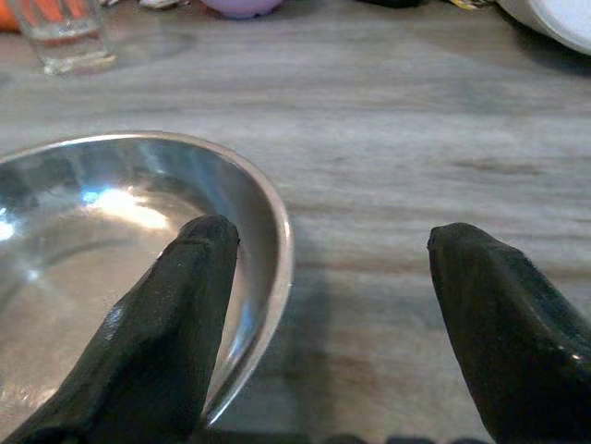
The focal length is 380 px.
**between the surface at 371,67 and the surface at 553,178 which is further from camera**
surface at 371,67

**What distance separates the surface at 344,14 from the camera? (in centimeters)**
40.2

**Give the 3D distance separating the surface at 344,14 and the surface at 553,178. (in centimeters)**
30.7

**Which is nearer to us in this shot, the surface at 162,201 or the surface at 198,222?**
surface at 198,222

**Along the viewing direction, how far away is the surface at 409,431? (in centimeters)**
9.9

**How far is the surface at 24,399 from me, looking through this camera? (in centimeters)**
12.0

